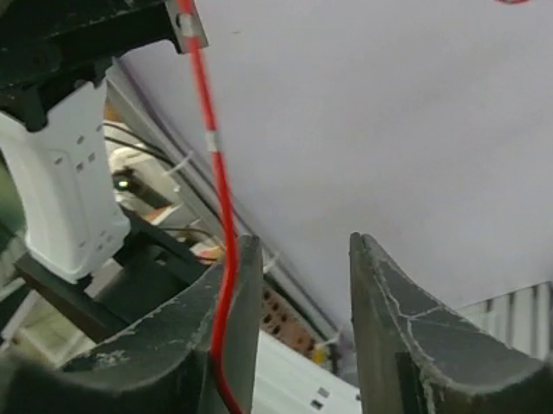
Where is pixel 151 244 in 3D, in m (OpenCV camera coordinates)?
(-0.100, 0.029, 0.500)

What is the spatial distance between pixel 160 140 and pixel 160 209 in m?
0.088

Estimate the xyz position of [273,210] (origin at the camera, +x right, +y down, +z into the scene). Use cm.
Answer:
(-0.2, 0.4, 76.8)

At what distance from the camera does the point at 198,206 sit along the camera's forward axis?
0.759 m

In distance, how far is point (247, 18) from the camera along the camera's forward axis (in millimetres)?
622

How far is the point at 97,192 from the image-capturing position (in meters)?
0.418

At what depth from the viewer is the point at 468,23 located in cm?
54.6

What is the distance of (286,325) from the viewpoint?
823 mm

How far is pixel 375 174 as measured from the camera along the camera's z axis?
26.87 inches

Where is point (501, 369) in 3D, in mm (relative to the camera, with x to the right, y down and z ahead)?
(26, 18, 68)

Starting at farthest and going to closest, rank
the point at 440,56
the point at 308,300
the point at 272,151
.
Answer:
the point at 308,300 > the point at 272,151 > the point at 440,56

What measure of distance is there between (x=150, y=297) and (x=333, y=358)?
428 mm

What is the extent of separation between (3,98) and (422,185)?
0.467 metres

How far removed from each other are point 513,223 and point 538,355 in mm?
143

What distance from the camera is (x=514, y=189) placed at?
633mm

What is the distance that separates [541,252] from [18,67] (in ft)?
2.036

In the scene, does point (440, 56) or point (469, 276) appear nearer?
point (440, 56)

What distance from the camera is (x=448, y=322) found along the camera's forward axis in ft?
0.295

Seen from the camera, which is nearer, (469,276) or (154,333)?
(154,333)

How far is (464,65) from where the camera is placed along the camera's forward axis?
572 millimetres

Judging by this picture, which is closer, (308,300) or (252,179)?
(252,179)

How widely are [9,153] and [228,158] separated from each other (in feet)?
1.277

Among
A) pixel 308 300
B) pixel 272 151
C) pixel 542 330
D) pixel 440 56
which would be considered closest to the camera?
pixel 440 56
